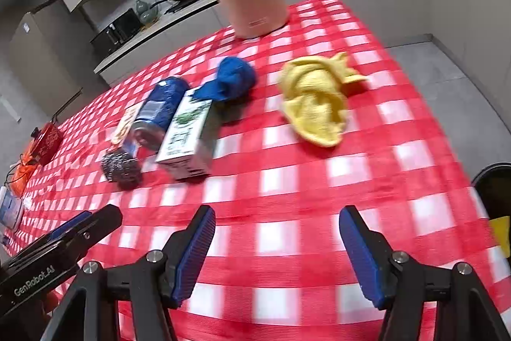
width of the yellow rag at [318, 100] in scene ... 7.5 cm
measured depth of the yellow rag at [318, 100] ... 22.0 cm
